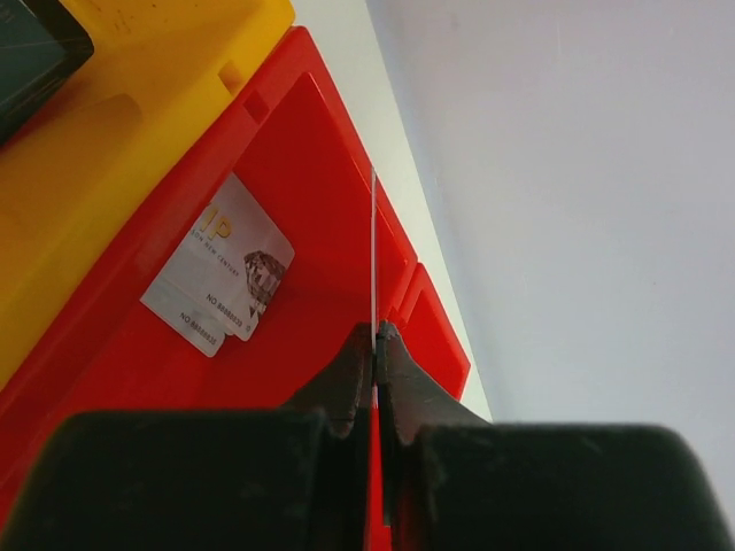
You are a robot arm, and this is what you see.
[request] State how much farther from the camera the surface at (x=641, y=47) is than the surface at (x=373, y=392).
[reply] 6.7 inches
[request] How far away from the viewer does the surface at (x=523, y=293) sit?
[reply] 18.6 inches
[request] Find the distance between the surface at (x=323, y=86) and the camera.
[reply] 5.7 inches
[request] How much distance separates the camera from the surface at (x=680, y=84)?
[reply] 10.5 inches
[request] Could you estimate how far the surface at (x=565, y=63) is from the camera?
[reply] 11.3 inches
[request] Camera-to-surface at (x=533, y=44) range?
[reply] 11.3 inches
